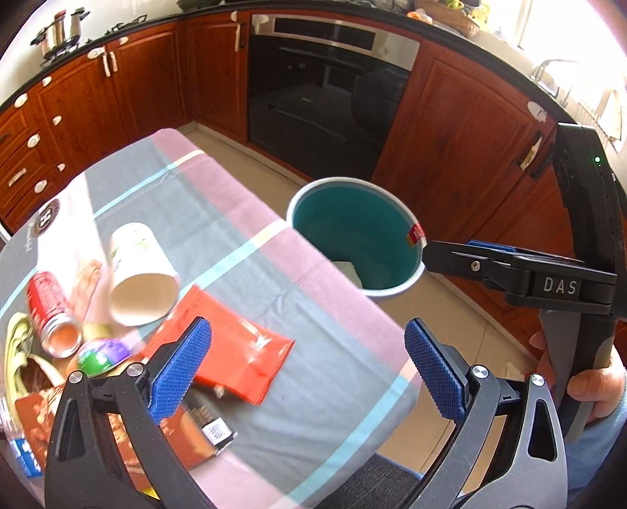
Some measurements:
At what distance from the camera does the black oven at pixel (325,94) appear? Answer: Approx. 614 mm
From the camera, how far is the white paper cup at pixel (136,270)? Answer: Approx. 152 mm
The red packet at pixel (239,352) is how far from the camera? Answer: Approx. 176 mm
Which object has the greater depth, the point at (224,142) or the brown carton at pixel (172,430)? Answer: The point at (224,142)
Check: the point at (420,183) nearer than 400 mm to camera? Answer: No
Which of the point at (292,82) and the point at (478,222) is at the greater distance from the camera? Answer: The point at (292,82)
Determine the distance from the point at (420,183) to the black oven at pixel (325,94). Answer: Approx. 388 mm
